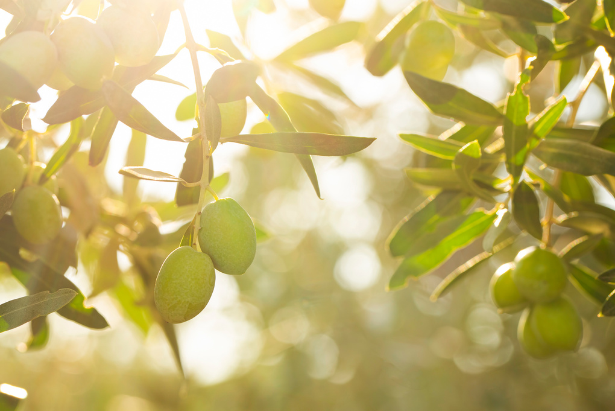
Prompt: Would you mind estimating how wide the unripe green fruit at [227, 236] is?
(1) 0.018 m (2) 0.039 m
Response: (1)

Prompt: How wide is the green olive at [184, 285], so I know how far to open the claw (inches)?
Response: 0.7 in

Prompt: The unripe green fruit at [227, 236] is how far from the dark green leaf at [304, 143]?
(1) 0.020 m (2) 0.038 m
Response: (2)

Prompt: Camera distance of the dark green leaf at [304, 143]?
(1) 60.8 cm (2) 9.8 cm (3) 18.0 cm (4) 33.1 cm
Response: (3)

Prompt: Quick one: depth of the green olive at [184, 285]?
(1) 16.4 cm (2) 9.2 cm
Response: (1)

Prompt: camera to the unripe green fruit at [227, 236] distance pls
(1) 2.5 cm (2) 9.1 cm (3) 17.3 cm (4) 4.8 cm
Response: (3)

